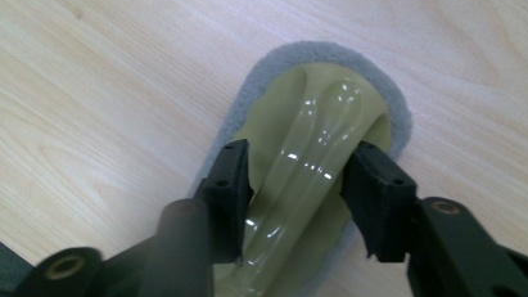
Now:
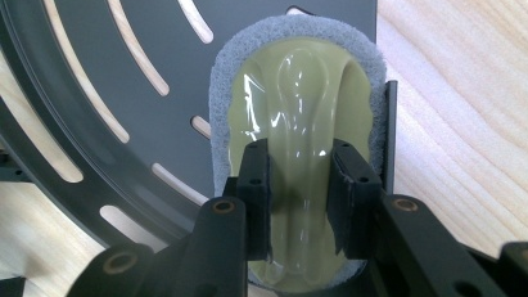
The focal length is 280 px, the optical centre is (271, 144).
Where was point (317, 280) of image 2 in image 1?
out of view
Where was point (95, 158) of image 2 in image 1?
out of view
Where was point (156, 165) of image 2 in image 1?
out of view
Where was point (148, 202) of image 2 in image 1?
out of view
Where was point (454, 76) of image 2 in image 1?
out of view
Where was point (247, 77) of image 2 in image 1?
moved
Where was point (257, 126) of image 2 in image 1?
moved
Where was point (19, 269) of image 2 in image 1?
out of view
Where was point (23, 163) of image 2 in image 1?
moved
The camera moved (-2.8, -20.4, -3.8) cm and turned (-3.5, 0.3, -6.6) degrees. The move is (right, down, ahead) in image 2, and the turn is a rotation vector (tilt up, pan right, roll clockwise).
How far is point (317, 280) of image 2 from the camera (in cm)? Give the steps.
In image 1: out of view, so can't triangulate
Estimated depth ≈ 10.1 cm
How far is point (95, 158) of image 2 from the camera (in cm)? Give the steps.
In image 1: out of view, so can't triangulate
Estimated depth ≈ 17.8 cm
